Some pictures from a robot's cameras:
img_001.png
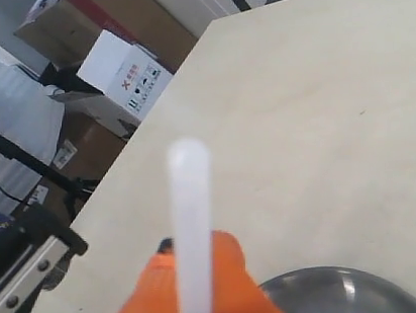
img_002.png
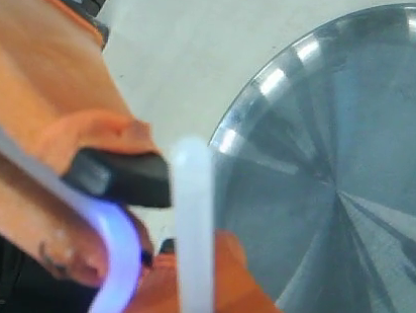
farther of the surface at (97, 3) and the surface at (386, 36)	surface at (97, 3)
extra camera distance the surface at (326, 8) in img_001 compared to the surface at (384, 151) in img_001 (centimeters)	26.5
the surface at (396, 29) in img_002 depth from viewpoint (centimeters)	33.4
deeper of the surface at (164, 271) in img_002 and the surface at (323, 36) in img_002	surface at (323, 36) in img_002
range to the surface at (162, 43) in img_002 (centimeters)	64.6
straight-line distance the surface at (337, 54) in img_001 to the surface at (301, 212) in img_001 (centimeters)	23.0
